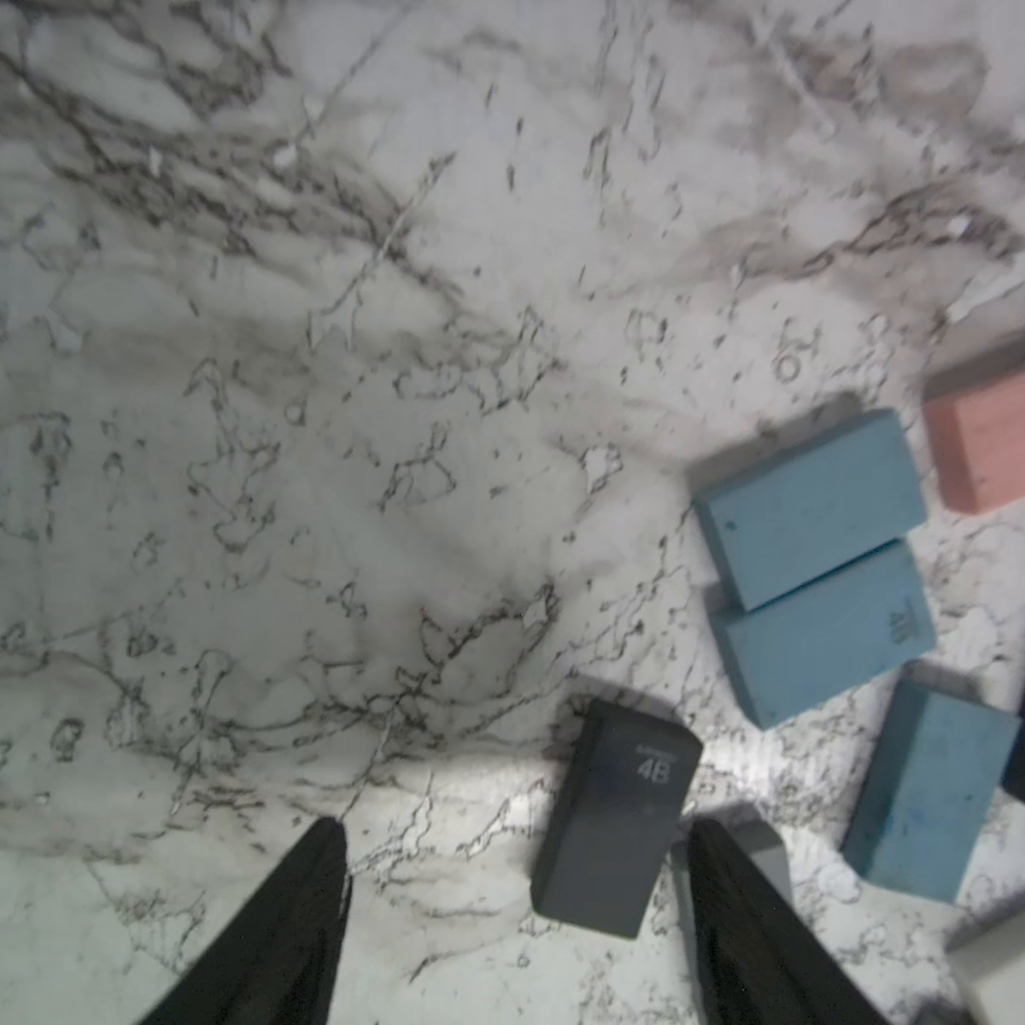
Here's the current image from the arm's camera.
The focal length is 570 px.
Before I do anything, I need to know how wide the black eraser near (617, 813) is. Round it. Close to 3 cm.
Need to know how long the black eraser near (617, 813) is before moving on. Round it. 5 cm.
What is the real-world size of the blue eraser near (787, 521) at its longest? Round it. Around 5 cm, longest side.
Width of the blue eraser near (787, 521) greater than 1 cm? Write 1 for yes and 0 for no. 1
